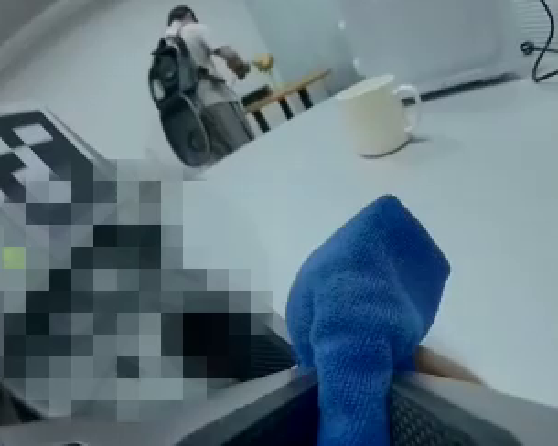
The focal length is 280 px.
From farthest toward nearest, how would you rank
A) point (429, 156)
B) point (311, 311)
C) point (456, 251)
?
1. point (429, 156)
2. point (456, 251)
3. point (311, 311)

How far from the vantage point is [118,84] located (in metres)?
2.742

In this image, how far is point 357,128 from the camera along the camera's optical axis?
1.150 feet

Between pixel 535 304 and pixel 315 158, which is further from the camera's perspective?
pixel 315 158

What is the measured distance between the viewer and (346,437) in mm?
73

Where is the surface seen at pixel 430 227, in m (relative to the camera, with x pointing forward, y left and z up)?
(0.206, -0.125, -0.004)

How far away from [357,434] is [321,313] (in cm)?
4.2

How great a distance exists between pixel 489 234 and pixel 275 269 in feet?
0.648

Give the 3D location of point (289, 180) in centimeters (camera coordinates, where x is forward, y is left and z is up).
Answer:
(44.6, -1.6, 6.9)

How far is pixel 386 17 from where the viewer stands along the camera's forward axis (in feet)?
1.257

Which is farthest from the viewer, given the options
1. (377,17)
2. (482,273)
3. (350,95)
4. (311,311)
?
(377,17)

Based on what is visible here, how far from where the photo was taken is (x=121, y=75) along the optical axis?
2.720 m

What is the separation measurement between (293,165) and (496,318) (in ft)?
1.368

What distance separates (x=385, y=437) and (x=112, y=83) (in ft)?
11.738

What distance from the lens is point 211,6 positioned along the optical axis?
269.0cm

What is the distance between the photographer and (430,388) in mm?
71

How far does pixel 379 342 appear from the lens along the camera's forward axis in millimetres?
81

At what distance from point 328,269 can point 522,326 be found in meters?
0.121

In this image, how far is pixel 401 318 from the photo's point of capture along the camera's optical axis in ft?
0.284

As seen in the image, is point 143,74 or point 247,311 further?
point 143,74

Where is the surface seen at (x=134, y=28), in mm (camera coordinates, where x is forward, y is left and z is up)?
(2581, 1623, 2012)

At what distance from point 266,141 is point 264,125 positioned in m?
1.586

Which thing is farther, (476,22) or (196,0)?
(196,0)
